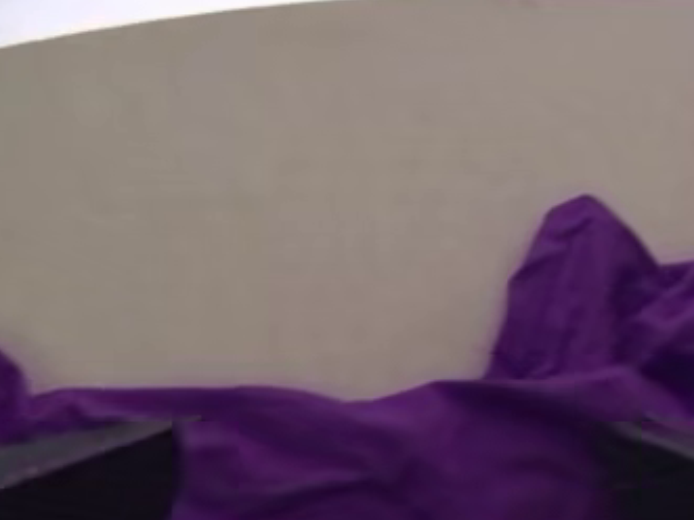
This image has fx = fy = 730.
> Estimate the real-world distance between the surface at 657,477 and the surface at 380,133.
Straight-line distance, the surface at 657,477 to the surface at 380,133: 35.4 centimetres.
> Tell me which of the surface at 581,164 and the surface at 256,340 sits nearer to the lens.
Between the surface at 581,164 and the surface at 256,340, the lens is nearest to the surface at 256,340.
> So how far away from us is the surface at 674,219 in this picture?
Looking through the camera, the surface at 674,219 is about 43.9 centimetres away.
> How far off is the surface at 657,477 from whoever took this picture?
The distance between the camera and the surface at 657,477 comes out to 8.9 centimetres.
